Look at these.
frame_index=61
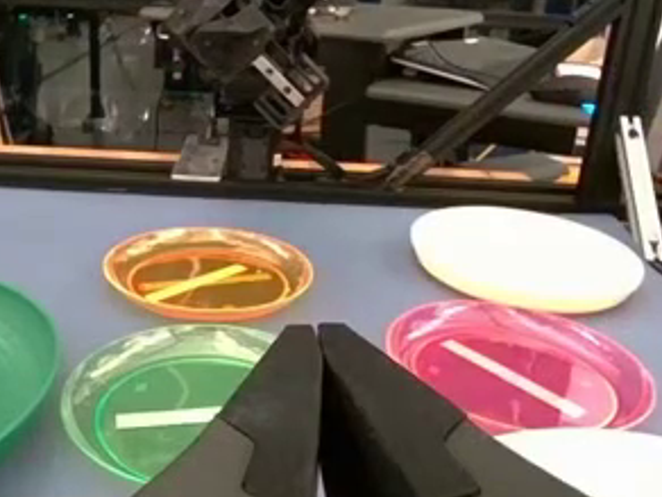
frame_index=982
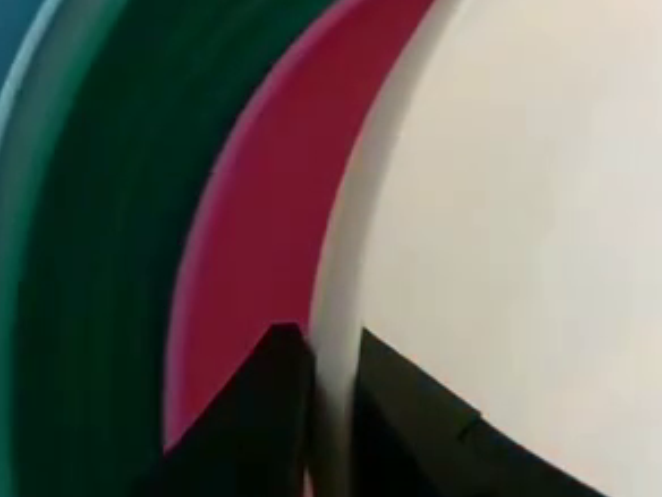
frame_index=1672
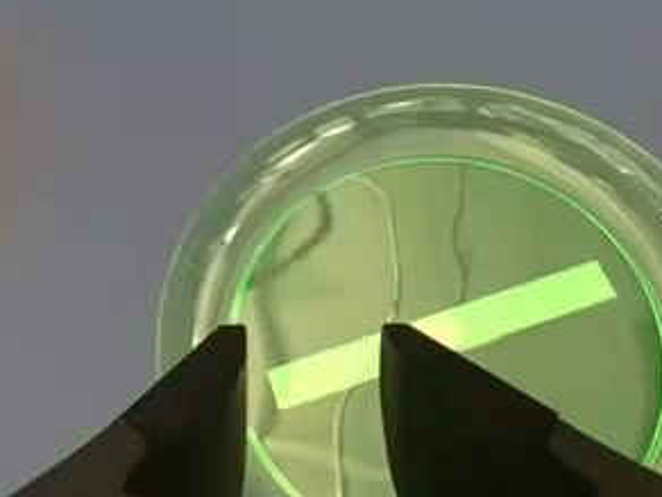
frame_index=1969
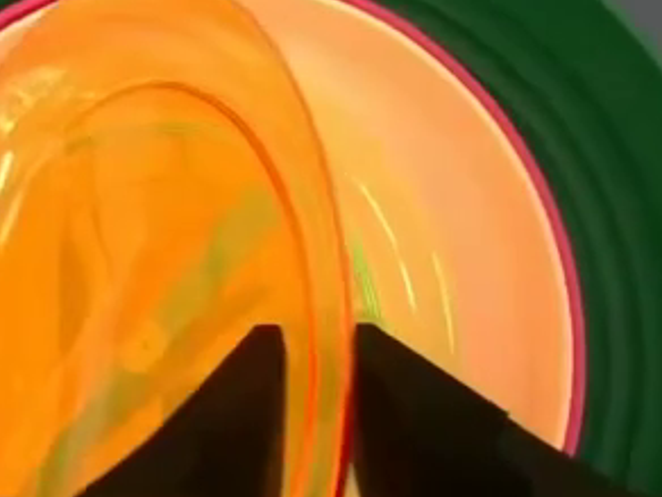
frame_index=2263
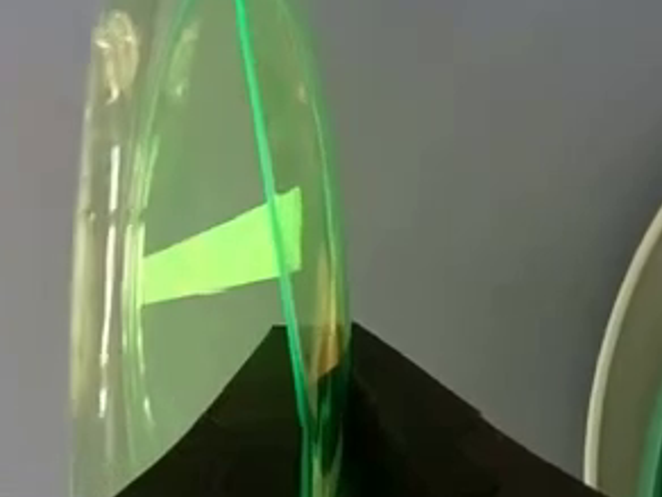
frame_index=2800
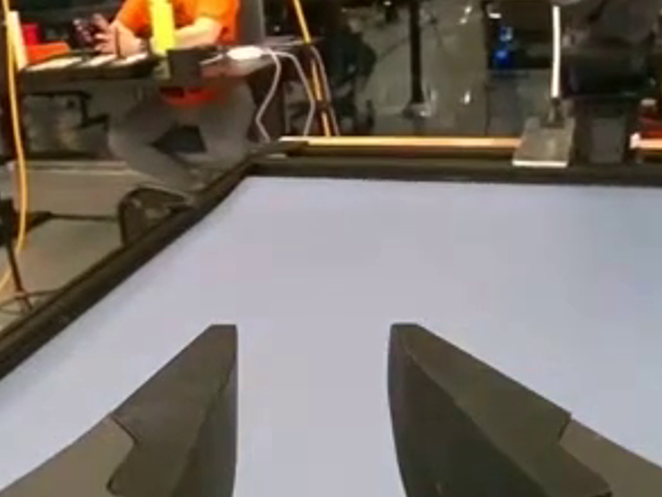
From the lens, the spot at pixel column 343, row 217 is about 27.0 inches away.
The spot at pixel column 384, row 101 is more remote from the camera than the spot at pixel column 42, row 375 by 121.8 inches.
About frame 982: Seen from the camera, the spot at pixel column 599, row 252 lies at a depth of 5.9 inches.
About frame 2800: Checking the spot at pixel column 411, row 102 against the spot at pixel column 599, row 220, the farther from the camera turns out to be the spot at pixel column 411, row 102.
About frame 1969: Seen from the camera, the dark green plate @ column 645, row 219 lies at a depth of 7.8 inches.
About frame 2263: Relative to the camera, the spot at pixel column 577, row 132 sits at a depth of 8.1 inches.
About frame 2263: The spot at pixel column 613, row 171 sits 8.0 inches from the camera.
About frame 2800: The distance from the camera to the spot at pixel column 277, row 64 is 90.5 inches.
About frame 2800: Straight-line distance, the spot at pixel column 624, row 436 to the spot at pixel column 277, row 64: 81.0 inches.
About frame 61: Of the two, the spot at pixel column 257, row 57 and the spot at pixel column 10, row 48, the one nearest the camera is the spot at pixel column 257, row 57.
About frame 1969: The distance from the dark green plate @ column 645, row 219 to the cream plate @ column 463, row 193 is 1.8 inches.
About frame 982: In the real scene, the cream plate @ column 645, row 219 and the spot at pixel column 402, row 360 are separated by 3.4 inches, point to point.
